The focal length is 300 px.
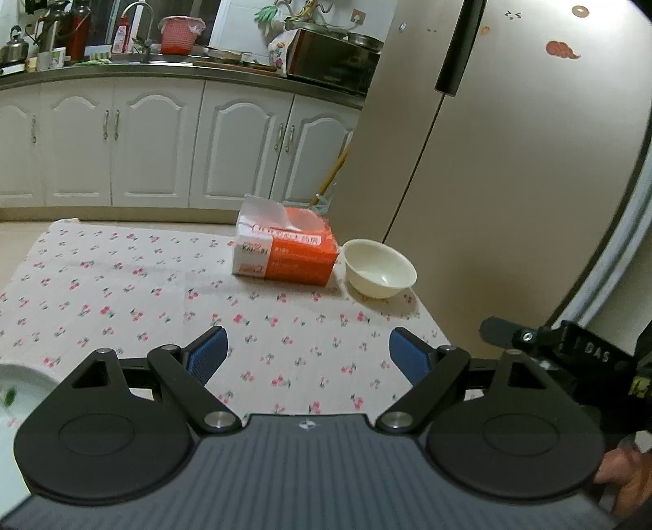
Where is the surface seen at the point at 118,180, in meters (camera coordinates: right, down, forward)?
(-0.831, -0.345, 1.094)

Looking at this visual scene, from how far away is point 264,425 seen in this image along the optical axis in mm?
59

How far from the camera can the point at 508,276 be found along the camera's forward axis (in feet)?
1.52

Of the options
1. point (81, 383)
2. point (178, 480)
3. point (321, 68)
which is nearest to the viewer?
point (178, 480)

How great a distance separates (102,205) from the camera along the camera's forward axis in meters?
1.13

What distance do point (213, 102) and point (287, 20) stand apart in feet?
2.23

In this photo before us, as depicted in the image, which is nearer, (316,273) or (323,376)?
(323,376)

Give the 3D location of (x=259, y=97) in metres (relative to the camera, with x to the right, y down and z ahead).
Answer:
(-0.207, -0.670, 1.115)

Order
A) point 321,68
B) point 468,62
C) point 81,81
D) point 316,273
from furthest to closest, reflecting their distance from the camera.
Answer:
1. point 321,68
2. point 81,81
3. point 468,62
4. point 316,273

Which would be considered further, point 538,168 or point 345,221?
point 345,221

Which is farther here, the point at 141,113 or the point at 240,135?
the point at 240,135

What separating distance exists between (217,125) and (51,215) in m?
0.91

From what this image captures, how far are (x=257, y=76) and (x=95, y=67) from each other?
0.68 meters

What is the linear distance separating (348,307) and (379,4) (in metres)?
1.89

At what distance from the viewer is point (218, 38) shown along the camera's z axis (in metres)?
1.28

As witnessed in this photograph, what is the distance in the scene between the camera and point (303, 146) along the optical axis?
4.313 feet

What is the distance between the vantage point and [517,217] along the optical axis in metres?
0.45

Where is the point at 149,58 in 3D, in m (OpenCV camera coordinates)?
(-0.805, -1.007, 1.110)

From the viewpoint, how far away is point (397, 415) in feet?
0.20

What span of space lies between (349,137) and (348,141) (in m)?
0.02

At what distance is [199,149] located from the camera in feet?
3.81

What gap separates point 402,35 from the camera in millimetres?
707

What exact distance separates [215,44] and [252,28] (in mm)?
225
